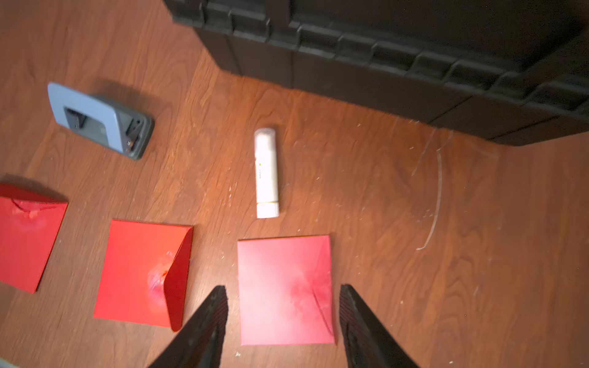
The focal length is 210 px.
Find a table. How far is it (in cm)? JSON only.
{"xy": [382, 191], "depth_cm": 24.8}
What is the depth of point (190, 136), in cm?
27.4
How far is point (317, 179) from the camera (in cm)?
25.7
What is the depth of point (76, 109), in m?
0.238
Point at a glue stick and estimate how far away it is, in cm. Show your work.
Location: (266, 172)
Endpoints: (264, 128), (268, 217)
Span in pixels = sqrt((268 - 264)^2 + (217 - 128)^2) = 89 px
Physical span: about 10.0 cm
Distance = focal length * physical span / span in pixels = 210 * 10.0 / 89 = 23.6 cm
